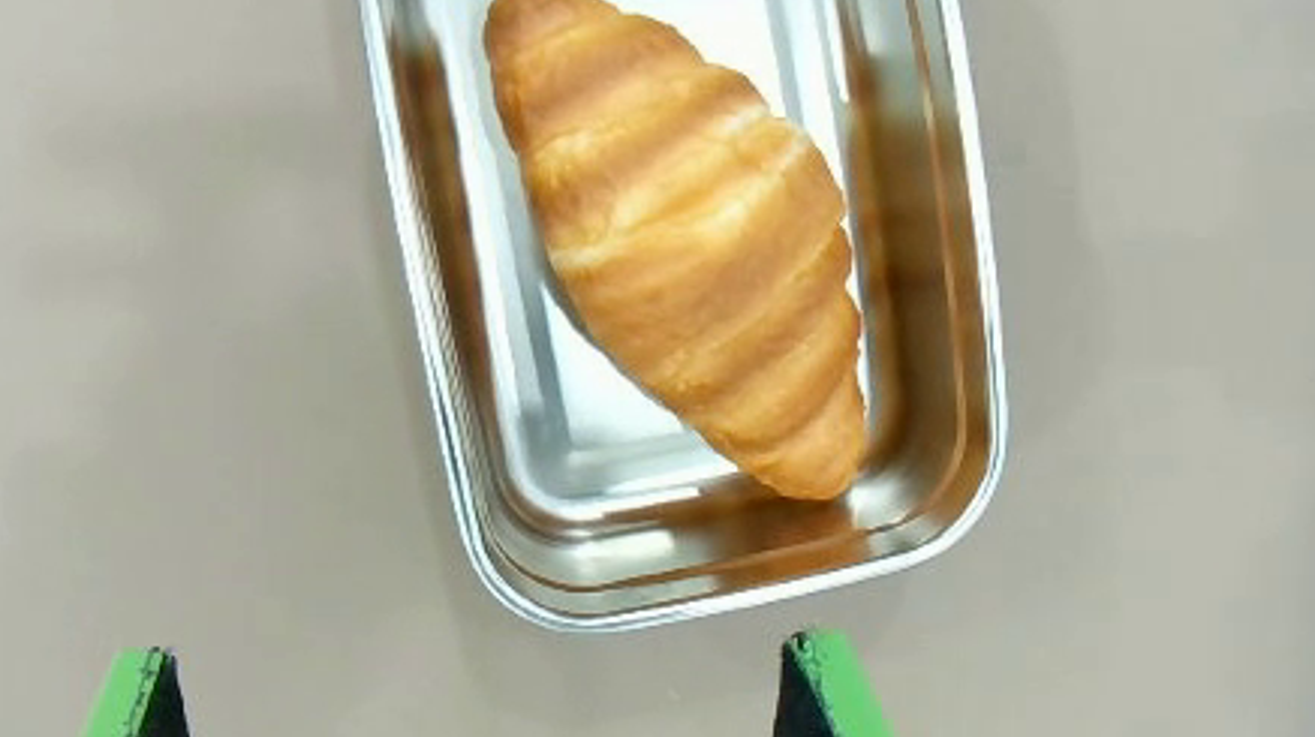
Operator: Width of the roll please. Roughly is fine.
Robot: Width-wise, the roll comes in at 0.07m.
Operator: Check the length of the roll. Roughly is fine.
Robot: Measured along its longest side, the roll is about 0.14m.
Operator: Work out how far the roll is from the camera's viewpoint. Roughly is fine.
Robot: Relative to the camera, the roll sits at a depth of 0.25m.
